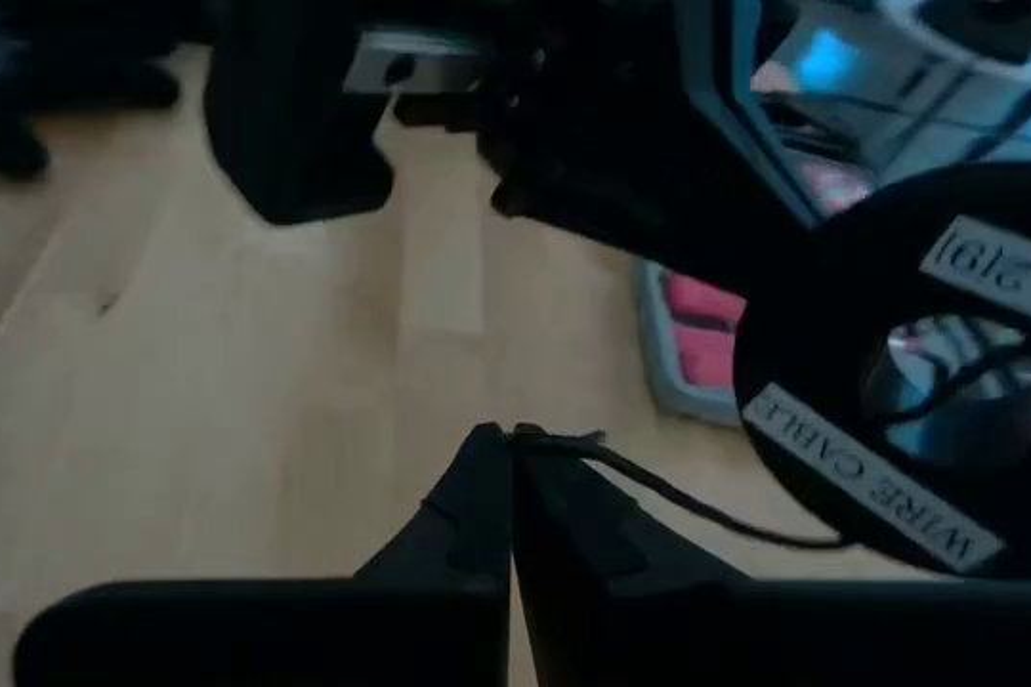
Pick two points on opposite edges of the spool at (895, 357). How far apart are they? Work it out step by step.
Actual size ≈ 6.2 cm
Endpoints: (895, 184), (895, 558)
Size in pixels = 558 - 184 = 374 px
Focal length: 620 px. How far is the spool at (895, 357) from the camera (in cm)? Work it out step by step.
Depth = focal length · actual size / size in pixels = 620 · 6.2 / 374 = 10.3 cm
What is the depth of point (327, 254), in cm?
33.2
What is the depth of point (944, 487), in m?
0.10
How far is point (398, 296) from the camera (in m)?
0.32
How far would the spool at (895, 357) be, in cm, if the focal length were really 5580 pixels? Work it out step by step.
Depth = focal length · actual size / size in pixels = 5580 · 6.2 / 374 = 92.5 cm
